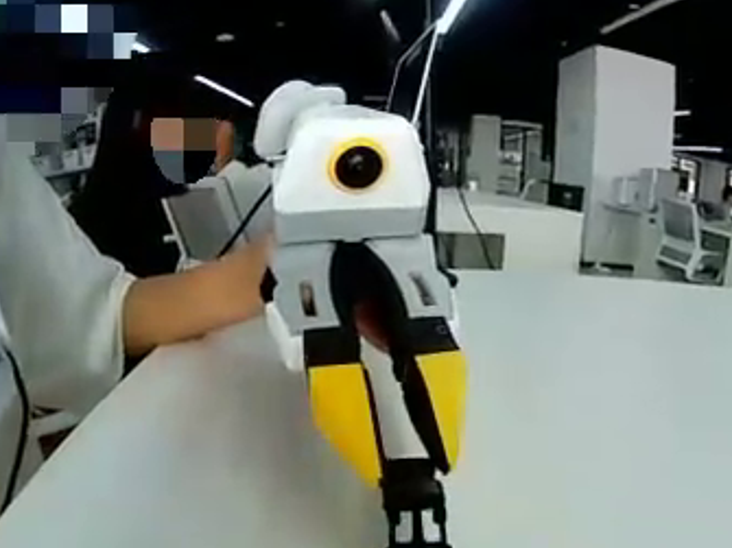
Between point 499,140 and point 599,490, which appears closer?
point 599,490

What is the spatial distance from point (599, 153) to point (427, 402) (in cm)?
493.7

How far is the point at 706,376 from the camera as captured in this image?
0.311m

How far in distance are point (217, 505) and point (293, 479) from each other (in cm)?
4.1

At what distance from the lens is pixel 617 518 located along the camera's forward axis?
16.4 cm

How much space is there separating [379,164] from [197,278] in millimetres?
229

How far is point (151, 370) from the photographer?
0.340 m

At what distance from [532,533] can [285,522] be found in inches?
4.23

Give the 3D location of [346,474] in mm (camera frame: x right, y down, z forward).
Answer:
(-11, 97, 210)

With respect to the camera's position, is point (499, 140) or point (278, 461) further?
point (499, 140)

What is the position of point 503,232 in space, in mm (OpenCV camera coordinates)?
(644, -210, 2129)

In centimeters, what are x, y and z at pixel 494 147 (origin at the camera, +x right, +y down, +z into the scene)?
(156.8, -165.2, 556.1)

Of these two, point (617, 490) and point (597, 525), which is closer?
point (597, 525)

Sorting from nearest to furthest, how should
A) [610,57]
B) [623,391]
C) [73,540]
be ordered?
[73,540] → [623,391] → [610,57]

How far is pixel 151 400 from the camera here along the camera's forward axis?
0.945ft

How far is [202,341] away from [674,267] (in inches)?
137.52

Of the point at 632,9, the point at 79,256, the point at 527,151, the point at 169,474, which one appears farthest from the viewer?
the point at 527,151

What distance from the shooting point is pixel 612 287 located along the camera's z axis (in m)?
0.627

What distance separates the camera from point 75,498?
0.593 ft

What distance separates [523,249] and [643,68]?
365.3 cm

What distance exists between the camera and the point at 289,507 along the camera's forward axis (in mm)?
186

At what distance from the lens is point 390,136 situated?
0.209m

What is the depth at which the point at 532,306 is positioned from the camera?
504mm
